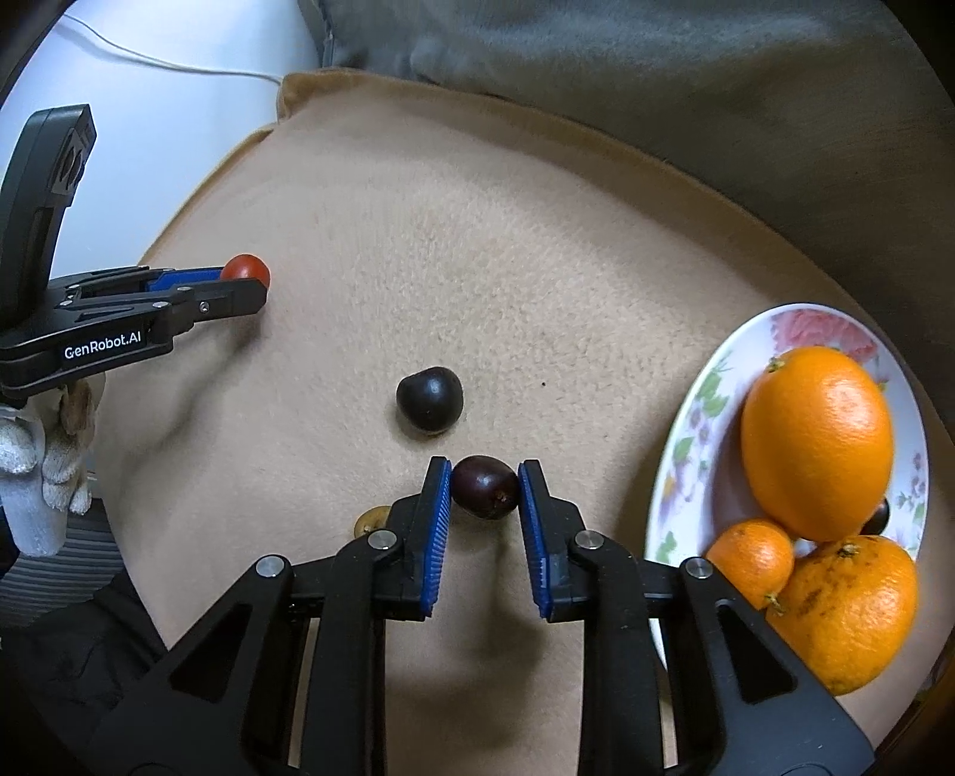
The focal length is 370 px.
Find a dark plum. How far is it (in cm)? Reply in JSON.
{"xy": [485, 489], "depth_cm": 11.1}
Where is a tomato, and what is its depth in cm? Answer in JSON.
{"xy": [243, 265], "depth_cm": 15.8}
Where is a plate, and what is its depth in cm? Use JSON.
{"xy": [701, 491], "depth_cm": 11.3}
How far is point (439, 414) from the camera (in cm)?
14.0
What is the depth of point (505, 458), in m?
0.146
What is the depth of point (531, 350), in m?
0.158
